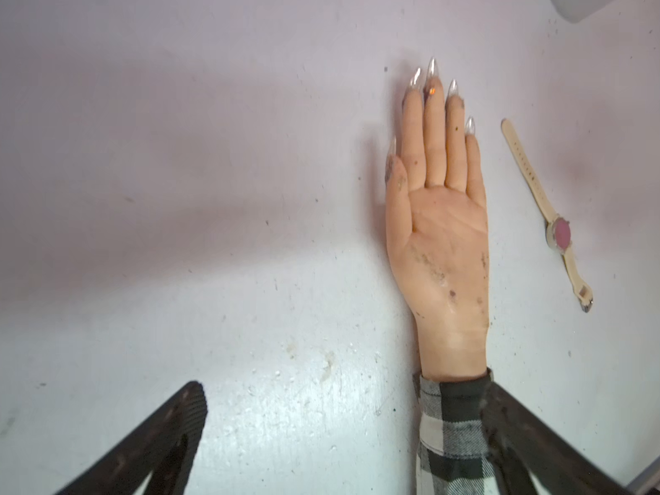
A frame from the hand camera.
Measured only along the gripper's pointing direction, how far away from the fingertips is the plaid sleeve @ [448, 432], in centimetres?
Approximately 4.7 cm.
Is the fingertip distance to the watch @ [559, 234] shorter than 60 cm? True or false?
True.
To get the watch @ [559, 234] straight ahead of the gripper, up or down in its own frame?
You'd move down.
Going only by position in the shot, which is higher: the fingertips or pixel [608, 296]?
Pixel [608, 296] is higher in the shot.
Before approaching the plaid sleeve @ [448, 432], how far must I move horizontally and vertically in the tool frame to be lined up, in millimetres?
Shift 72 mm right and 99 mm down.
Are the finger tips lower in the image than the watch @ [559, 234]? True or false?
True.
